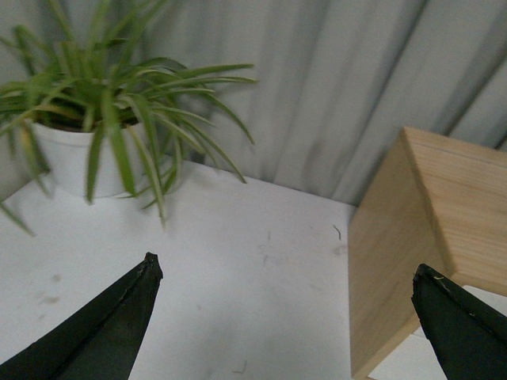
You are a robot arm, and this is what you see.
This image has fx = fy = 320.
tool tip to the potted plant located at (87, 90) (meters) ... 0.442
